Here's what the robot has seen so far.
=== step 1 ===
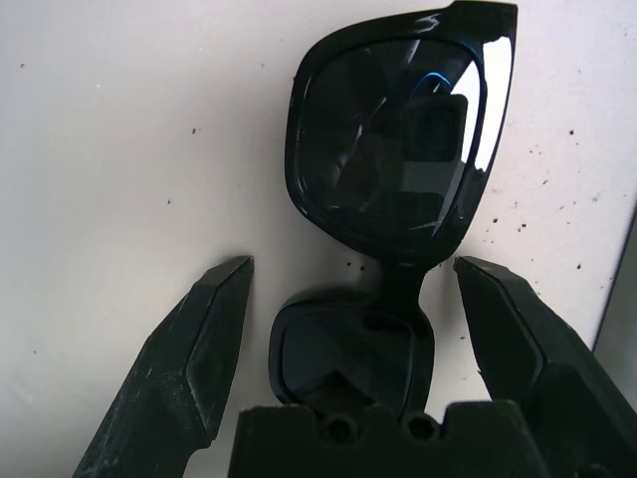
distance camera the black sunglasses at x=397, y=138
10.2 cm
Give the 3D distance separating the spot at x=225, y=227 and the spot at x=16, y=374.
8.2 cm
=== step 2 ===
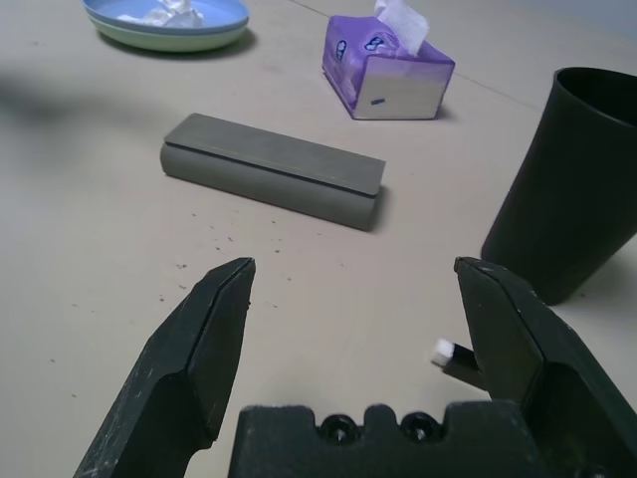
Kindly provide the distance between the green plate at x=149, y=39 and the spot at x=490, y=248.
39.9 cm
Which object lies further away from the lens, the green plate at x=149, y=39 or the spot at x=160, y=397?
the green plate at x=149, y=39
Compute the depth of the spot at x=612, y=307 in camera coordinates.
24.2 cm
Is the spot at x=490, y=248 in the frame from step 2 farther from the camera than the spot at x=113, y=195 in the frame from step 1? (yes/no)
yes
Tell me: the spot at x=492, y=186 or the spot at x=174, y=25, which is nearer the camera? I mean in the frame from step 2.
the spot at x=492, y=186
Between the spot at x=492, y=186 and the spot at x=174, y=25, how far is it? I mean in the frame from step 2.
37.0 cm
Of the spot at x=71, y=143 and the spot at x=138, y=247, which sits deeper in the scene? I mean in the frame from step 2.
the spot at x=71, y=143
